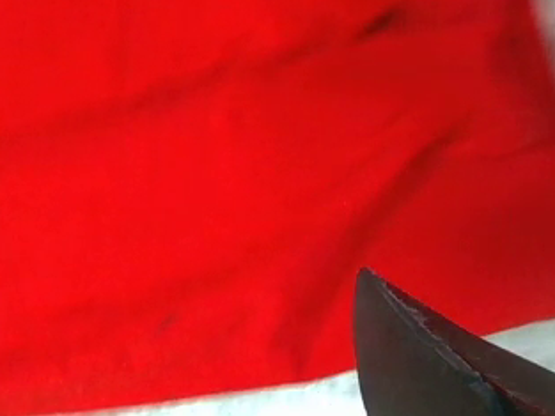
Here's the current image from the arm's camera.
Q1. Give me the range from the camera to the surface at (298, 9). Answer in a sentence.
A1. It's 0.244 m away.

Q2. Give me the range from the camera to the surface at (41, 38). Answer in a sentence.
A2. It's 0.272 m away.

Q3. Give me the range from the camera to the surface at (426, 190). Answer in a sentence.
A3. It's 0.235 m away.

Q4. Give me the range from the camera to the surface at (548, 223). Answer in a sentence.
A4. It's 0.226 m away.

